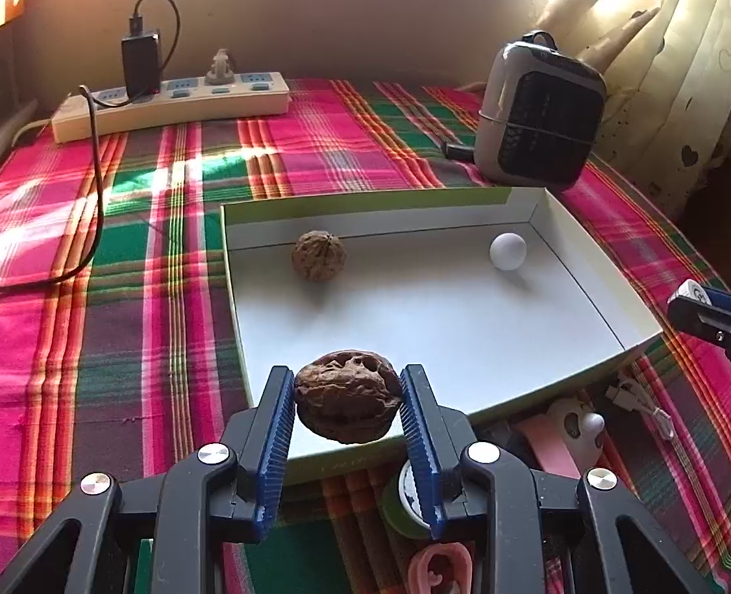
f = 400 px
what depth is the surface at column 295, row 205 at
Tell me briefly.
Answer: It's roughly 22.4 cm from the lens.
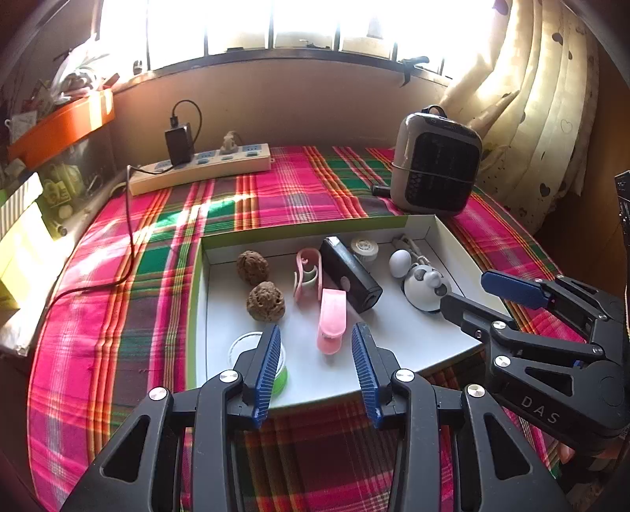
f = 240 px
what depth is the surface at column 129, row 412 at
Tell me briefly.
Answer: It's roughly 11.5 cm from the lens.
